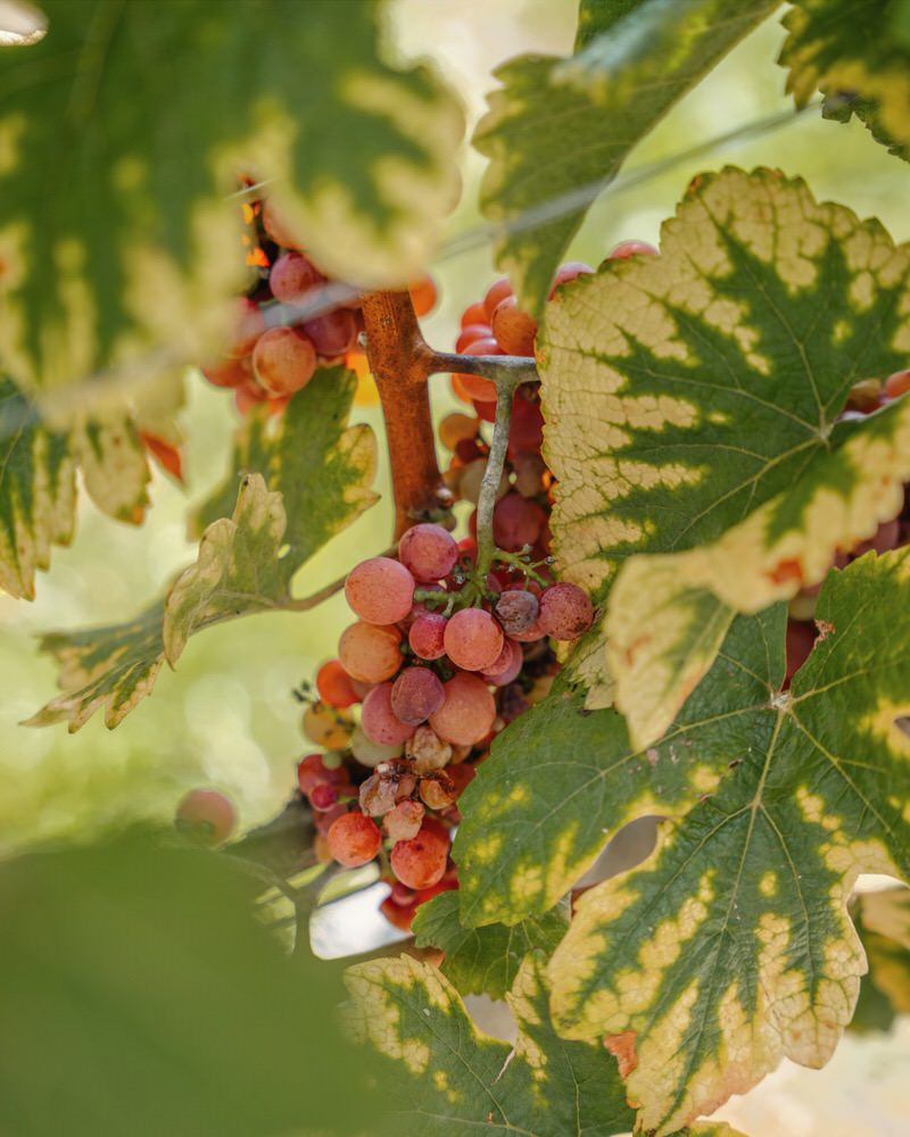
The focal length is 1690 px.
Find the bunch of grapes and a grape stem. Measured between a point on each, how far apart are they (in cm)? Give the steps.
Bunch of grapes: at (424, 700), depth ≈ 38.2 cm
Grape stem: at (412, 400), depth ≈ 40.2 cm
Gap across the image ≈ 7.0 cm
Depth gap = 40.2 - 38.2 = 2.0 cm
Distance = √(gap across the image² + depth gap²) = √(7.0² + 2.0²) = 7.3 cm
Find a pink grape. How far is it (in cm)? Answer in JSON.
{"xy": [464, 711], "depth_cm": 38.5}
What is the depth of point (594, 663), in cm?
36.3
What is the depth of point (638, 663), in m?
0.30
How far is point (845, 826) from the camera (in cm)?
36.6
